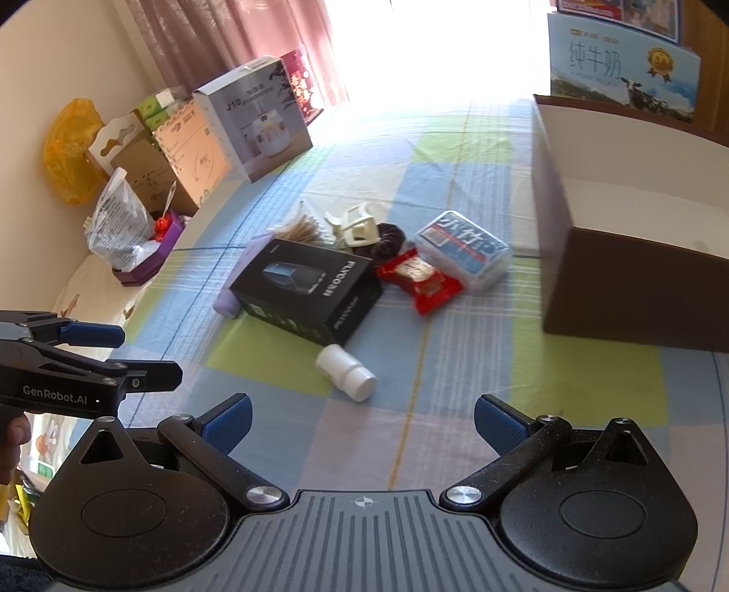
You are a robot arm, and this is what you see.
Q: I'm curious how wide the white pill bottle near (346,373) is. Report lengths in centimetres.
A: Around 2.8 cm, I'd say.
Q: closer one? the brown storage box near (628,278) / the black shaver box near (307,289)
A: the brown storage box
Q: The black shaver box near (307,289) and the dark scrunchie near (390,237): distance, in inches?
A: That's roughly 4.0 in.
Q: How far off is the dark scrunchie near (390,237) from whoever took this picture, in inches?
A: The depth is 13.2 in.
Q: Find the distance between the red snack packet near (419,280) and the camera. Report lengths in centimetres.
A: Depth: 29.8 cm.
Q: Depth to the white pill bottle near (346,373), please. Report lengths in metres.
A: Close to 0.261 m.
